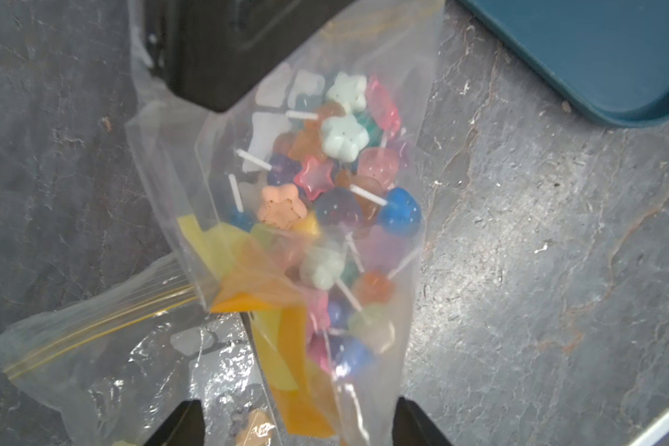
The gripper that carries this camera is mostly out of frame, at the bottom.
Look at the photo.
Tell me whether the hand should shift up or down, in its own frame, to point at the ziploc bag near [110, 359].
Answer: Move the gripper down.
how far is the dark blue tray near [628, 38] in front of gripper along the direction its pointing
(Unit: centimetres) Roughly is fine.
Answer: Around 13 cm to go.
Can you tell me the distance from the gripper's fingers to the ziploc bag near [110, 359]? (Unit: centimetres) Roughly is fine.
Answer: 18 cm, roughly.
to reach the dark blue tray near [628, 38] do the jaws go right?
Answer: yes
